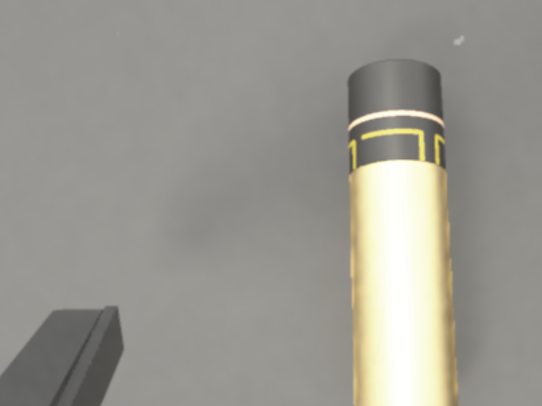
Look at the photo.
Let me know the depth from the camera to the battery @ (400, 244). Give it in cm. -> It's about 9.7 centimeters away.
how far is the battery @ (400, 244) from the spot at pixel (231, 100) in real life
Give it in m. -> roughly 0.043 meters
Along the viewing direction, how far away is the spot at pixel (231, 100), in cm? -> Maybe 12.4 centimeters.
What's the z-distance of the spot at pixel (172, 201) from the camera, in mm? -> 122 millimeters from the camera.
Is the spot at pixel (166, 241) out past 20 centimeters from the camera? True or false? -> False.
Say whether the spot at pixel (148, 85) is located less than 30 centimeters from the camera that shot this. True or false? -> True.
